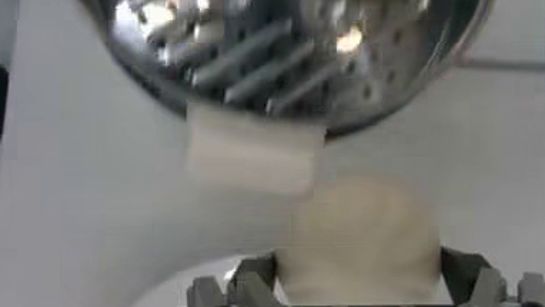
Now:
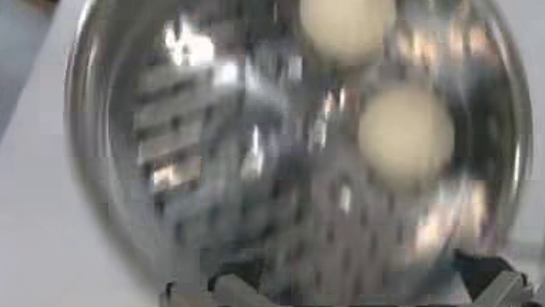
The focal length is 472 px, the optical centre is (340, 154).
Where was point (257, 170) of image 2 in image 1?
[247, 1]
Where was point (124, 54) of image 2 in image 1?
out of view
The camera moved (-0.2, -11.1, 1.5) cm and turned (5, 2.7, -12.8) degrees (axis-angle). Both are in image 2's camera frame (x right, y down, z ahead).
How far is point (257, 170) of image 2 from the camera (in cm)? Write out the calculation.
Same point in image 1: (247, 1)
Lens distortion: small
With the camera's turn undone = (247, 1) rotated by (-5, -2.7, 12.8) degrees = (258, 25)
Parallax in y = 25 − 170 = -145 px
Pixels from centre = 25 − 154 = -129 px
Depth = (focal length × move down − pixels from centre × move ahead) / parallax = (472 × (-11.1) − (-129) × 1.5) / (-145) = (-5239.2 − (-193.5)) / (-145) = -5045.7 / (-145) = 34.8 cm
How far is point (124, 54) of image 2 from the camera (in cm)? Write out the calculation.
Same point in image 1: out of view, so can't triangulate
Depth ≈ 33.4 cm
